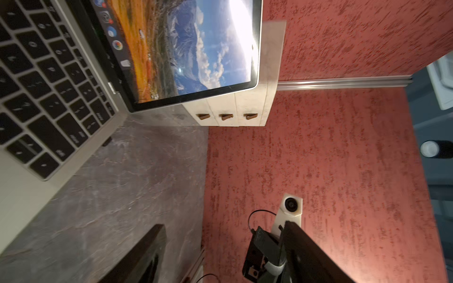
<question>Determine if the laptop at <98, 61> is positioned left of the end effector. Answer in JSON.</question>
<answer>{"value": true}</answer>
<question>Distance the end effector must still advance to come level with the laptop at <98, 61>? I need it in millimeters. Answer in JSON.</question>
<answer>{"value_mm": 145}</answer>
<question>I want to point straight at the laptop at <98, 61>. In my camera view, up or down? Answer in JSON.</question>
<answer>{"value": "up"}</answer>
